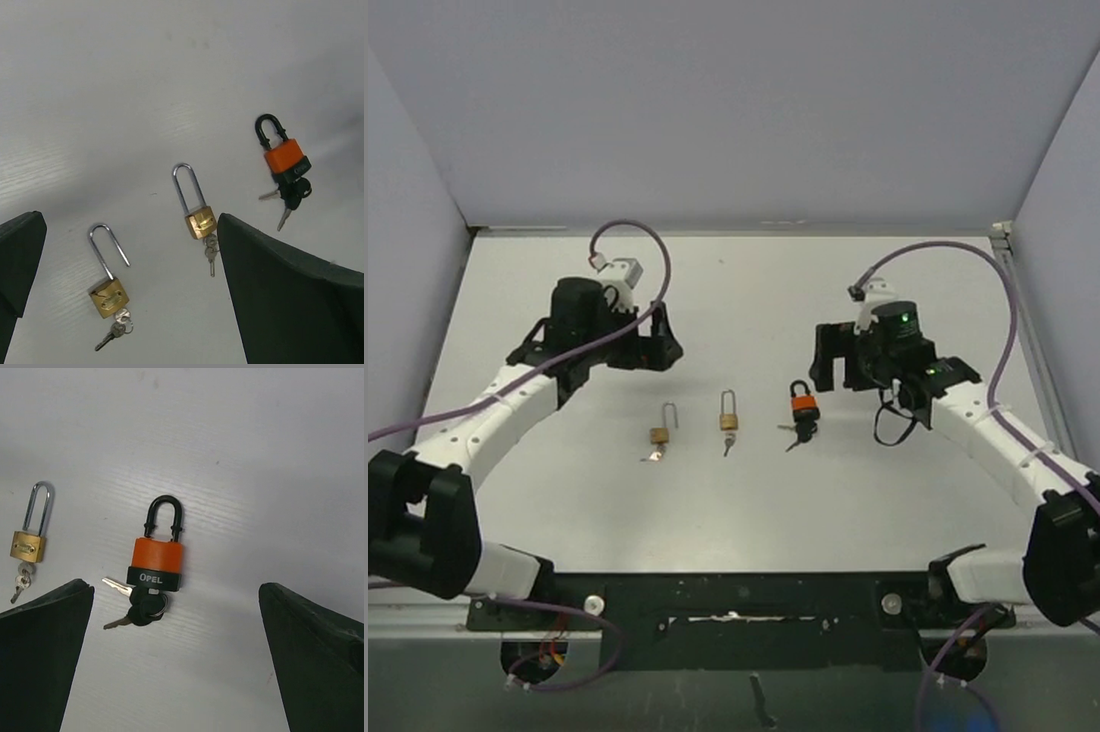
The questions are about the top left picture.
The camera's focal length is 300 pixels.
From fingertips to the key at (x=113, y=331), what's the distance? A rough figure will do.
0.19 m
